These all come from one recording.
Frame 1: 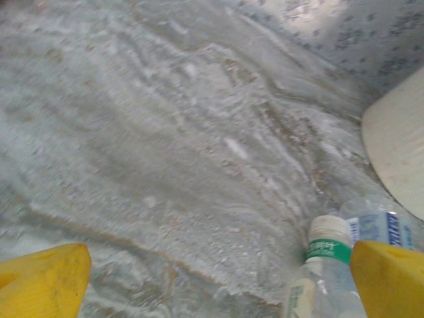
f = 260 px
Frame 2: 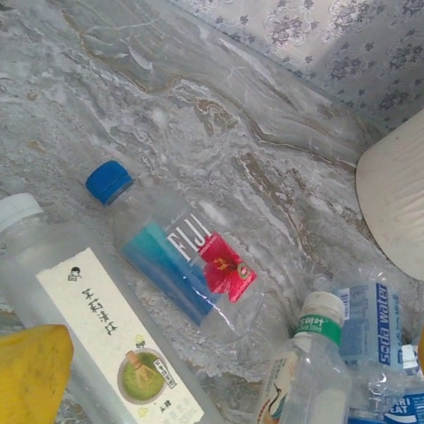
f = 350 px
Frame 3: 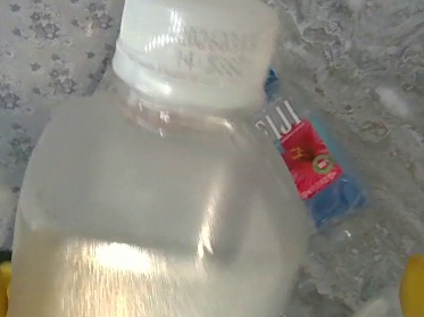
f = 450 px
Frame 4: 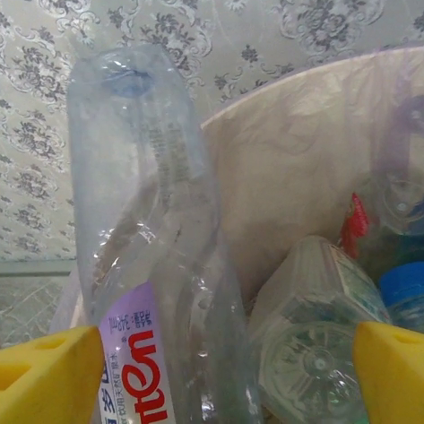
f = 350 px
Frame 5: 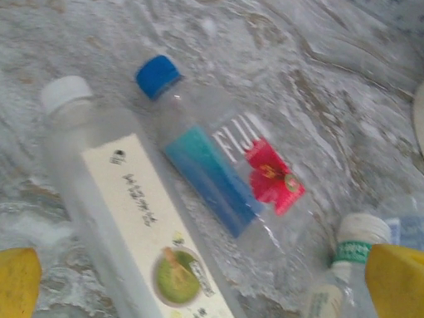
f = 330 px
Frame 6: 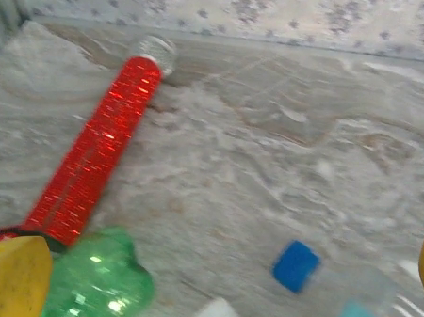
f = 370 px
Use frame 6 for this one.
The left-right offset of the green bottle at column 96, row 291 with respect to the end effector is 79 mm left.
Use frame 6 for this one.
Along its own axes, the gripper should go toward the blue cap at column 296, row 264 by 42 mm right and 118 mm down.
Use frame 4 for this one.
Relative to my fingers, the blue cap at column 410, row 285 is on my right.
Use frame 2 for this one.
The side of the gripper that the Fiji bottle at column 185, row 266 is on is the left.
